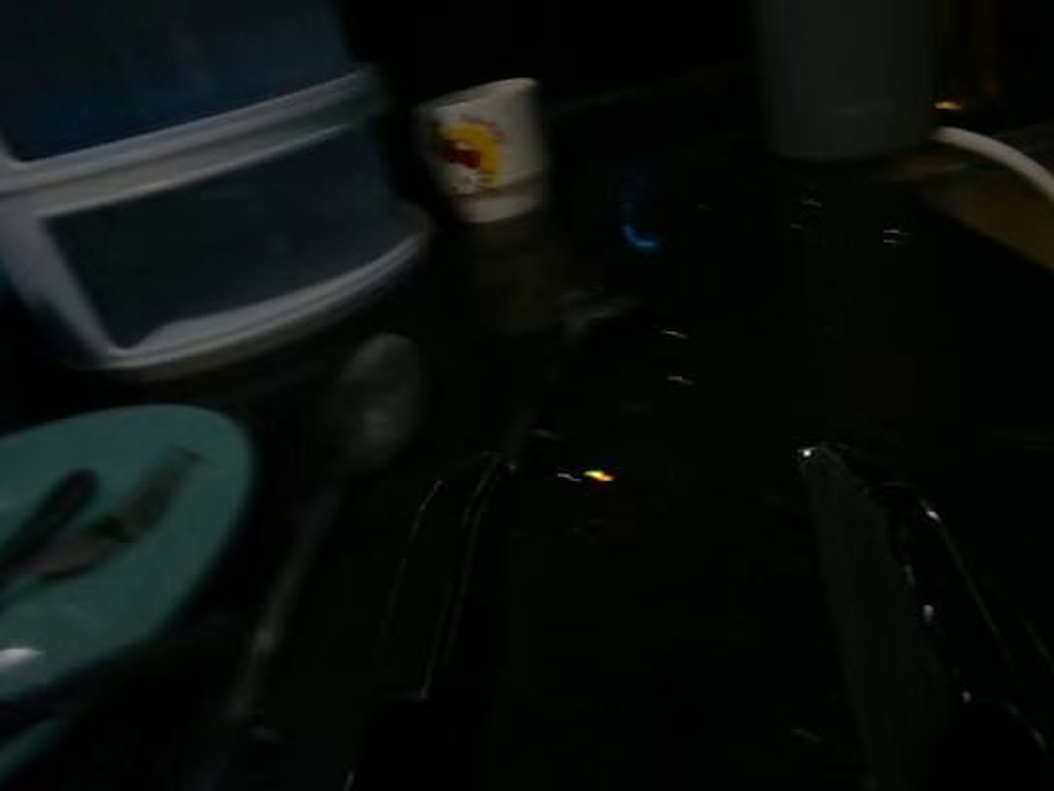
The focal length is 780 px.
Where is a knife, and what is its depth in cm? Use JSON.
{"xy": [76, 553], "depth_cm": 26.6}
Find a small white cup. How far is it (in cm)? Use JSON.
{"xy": [481, 136], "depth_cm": 50.5}
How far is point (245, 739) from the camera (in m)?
0.184
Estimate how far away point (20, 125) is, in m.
0.370
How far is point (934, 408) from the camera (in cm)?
24.9
